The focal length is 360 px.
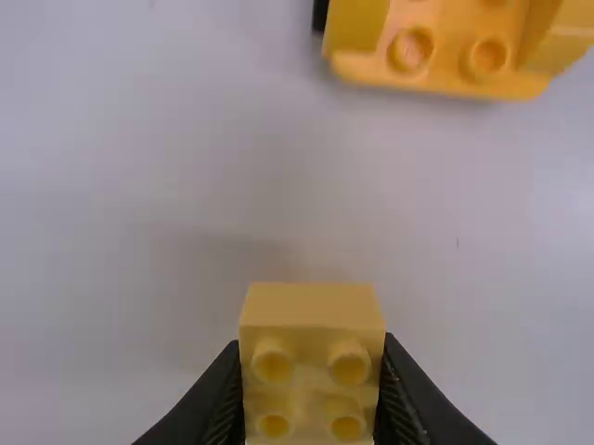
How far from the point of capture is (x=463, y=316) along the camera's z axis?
0.123m

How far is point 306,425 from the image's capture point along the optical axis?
83 mm

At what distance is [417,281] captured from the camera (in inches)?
4.68

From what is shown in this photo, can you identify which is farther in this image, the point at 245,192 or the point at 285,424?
the point at 245,192

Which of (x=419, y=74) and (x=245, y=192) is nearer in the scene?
(x=419, y=74)

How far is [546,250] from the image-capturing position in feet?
0.383

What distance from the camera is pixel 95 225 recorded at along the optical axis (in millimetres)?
112

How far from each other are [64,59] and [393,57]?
3.47 inches

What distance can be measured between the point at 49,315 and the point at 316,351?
0.318 feet

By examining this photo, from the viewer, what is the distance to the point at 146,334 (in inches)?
4.82

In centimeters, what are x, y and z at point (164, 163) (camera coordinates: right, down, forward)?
(-4.1, -1.8, 10.7)

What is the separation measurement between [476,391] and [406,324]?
4.0 cm

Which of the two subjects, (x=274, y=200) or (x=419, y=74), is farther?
(x=274, y=200)

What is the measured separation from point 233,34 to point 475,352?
129mm

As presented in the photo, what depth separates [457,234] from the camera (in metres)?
0.115

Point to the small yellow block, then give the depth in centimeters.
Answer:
(310, 310), 8.3 centimeters

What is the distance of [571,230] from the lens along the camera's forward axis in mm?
115

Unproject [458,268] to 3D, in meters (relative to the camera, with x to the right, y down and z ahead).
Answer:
(0.050, 0.014, 0.118)
